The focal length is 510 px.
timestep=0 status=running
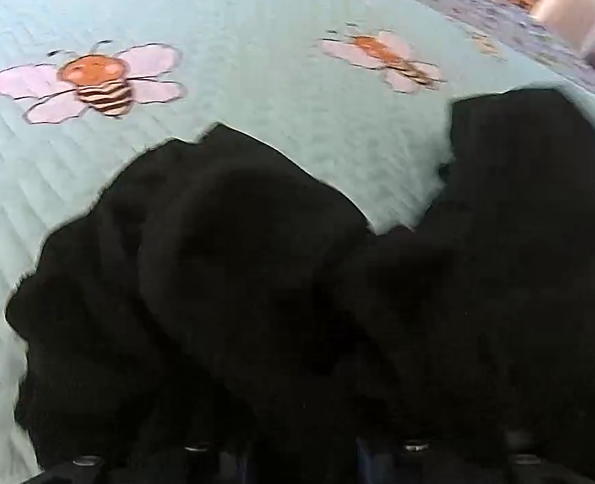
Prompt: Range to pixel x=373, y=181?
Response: Roughly 35.0 centimetres from the viewpoint.

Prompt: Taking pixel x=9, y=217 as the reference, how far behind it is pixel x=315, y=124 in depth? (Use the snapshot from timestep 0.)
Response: It's 15.7 centimetres farther away.

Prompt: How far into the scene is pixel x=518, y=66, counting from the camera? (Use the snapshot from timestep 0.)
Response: Maybe 82.6 centimetres.

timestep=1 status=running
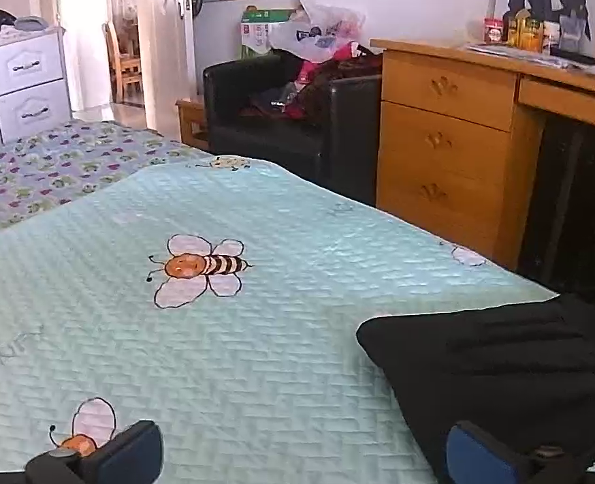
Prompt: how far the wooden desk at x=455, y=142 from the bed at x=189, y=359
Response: About 97.6 centimetres.

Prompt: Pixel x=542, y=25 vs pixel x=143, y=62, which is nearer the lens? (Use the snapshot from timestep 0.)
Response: Pixel x=143, y=62.

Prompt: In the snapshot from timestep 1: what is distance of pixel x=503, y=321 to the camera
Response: Close to 46.6 centimetres.

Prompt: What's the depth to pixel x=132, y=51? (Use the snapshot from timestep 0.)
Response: Its depth is about 37.4 centimetres.

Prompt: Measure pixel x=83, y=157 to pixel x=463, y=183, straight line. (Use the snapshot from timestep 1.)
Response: About 92.5 centimetres, straight-line.

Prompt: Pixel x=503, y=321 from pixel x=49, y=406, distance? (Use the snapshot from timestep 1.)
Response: Close to 44.1 centimetres.

